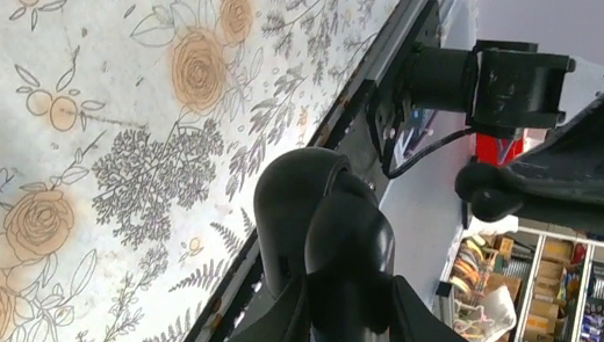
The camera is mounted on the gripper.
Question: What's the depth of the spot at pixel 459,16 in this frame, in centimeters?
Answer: Roughly 68.5 centimeters.

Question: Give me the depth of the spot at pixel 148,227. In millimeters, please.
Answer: It's 248 millimeters away.

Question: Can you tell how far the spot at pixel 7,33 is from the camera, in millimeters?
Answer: 182 millimeters.

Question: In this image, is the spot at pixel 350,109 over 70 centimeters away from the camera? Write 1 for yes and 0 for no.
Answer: 0

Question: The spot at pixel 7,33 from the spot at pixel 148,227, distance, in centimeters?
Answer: My estimate is 10.1 centimeters.

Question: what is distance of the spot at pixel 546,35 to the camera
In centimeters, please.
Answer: The camera is 74.4 centimeters from the spot at pixel 546,35.

